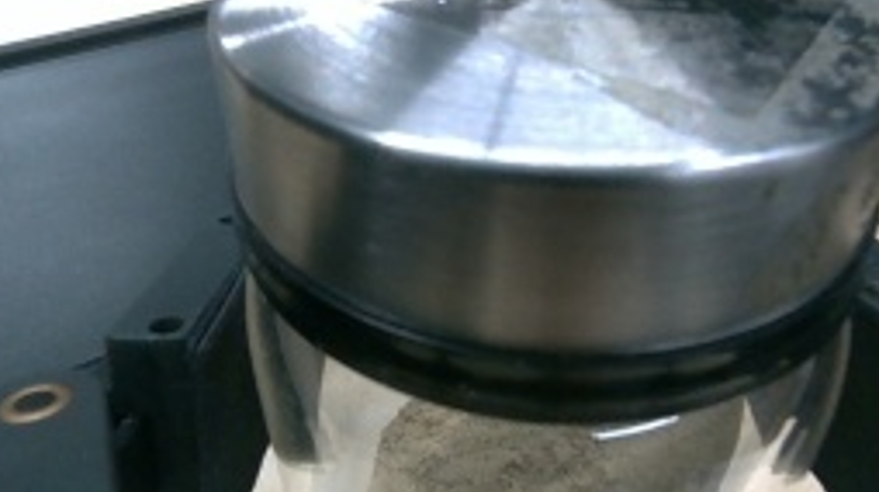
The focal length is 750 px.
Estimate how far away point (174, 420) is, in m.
0.07
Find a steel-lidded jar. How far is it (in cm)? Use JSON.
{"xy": [569, 88], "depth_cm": 4.8}
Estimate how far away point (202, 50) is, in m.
0.35
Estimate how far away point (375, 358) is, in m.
0.05
